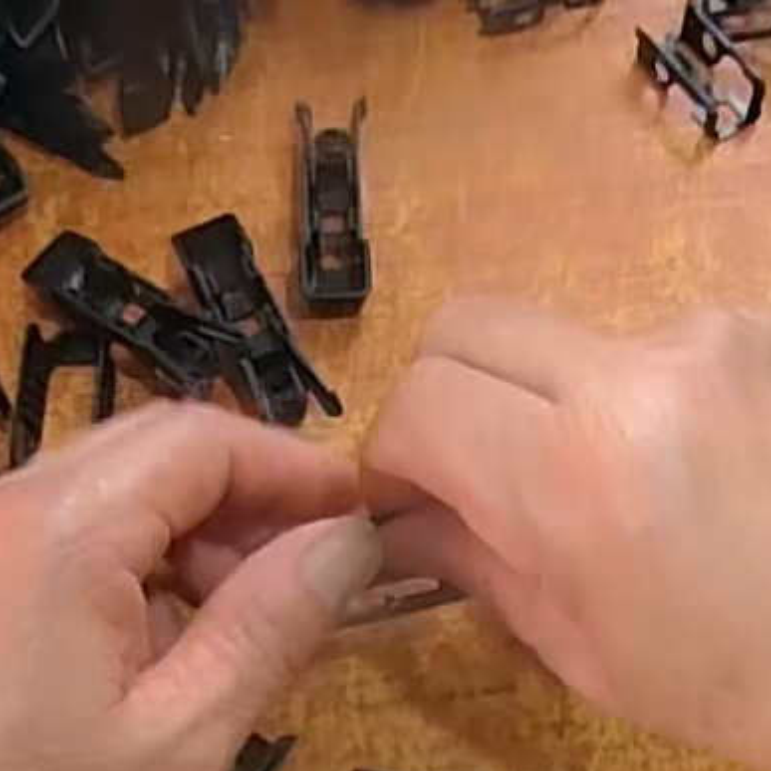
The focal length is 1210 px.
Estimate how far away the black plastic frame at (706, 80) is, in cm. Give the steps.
Edge pixels: (638, 27), (722, 142)
Real size ≈ 4.2 cm
Apparent size = √((722 − 638)² + (142 − 27)²) = 142 px
Distance = focal length × real size / apparent size = 1210 × 4.2 / 142 = 35.8 cm
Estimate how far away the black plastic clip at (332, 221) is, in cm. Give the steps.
Edge pixels: (308, 105), (314, 317)
Real size ≈ 5.9 cm
Apparent size = √((314 − 308)² + (317 − 105)²) = 212 px
Distance = focal length × real size / apparent size = 1210 × 5.9 / 212 = 33.7 cm
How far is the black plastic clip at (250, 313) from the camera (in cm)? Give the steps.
Edge pixels: (188, 227), (300, 425)
Real size ≈ 6.0 cm
Apparent size = √((300 − 188)² + (425 − 227)²) = 227 px
Distance = focal length × real size / apparent size = 1210 × 6.0 / 227 = 32.0 cm
